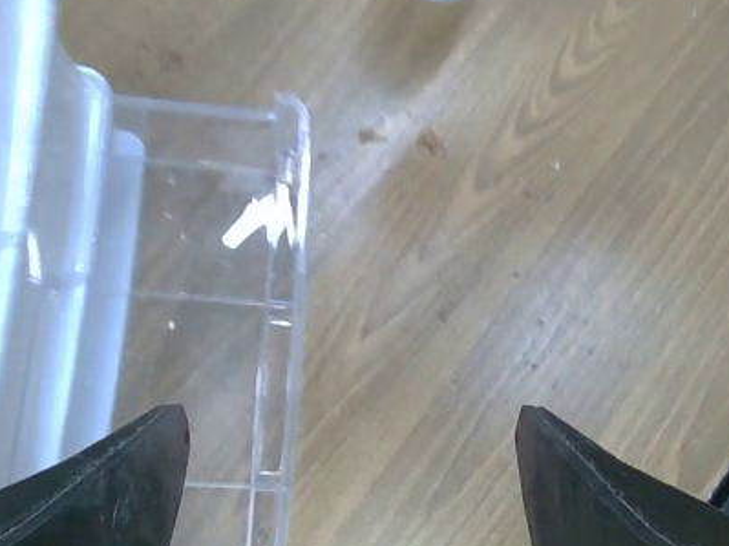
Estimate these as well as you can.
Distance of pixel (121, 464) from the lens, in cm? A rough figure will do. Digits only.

11

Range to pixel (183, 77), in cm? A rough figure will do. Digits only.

35

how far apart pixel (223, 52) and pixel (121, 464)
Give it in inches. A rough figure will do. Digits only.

11

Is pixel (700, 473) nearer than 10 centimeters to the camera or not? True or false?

false

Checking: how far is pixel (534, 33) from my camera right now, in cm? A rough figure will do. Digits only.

37

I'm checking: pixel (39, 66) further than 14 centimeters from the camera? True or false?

true

